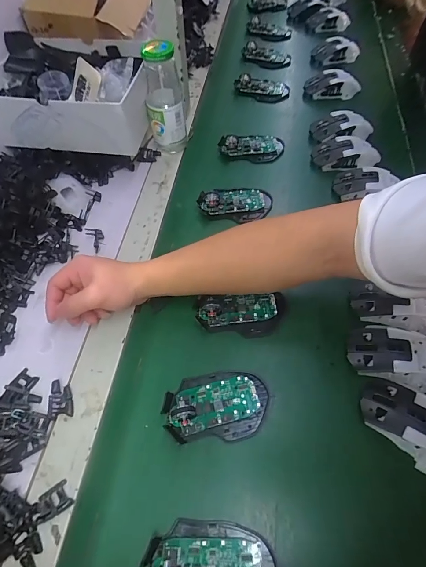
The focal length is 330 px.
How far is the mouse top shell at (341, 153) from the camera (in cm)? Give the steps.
Edges: (311, 161), (379, 152)
Physical span ≈ 11.8 cm
Apparent span = sqrt((379 - 311)^2 + (161 - 152)^2) = 69 px
Distance from the camera = focal length * physical span / apparent span = 330 * 11.8 / 69 = 56.4 cm
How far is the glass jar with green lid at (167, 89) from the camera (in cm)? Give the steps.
Edges: (157, 39), (170, 152)
Physical span ≈ 19.4 cm
Apparent span = sqrt((170 - 157)^2 + (152 - 39)^2) = 114 px
Distance from the camera = focal length * physical span / apparent span = 330 * 19.4 / 114 = 56.2 cm
